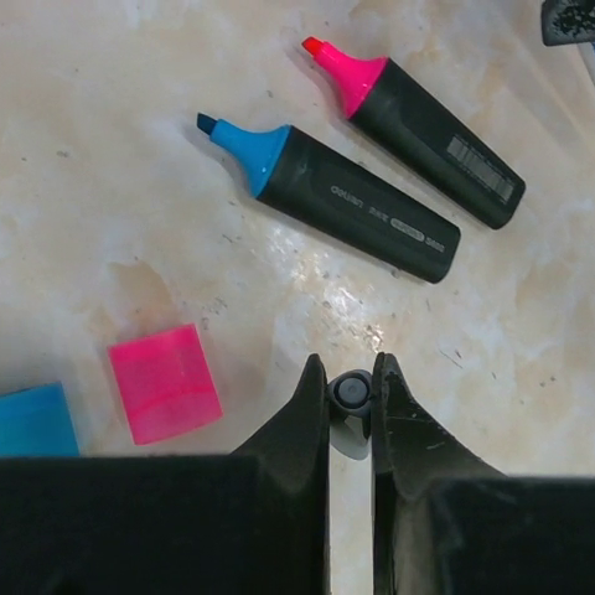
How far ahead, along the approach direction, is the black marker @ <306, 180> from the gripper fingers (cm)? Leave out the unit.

5.9

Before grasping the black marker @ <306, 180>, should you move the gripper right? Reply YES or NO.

NO

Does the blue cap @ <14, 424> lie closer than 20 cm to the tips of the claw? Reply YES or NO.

YES

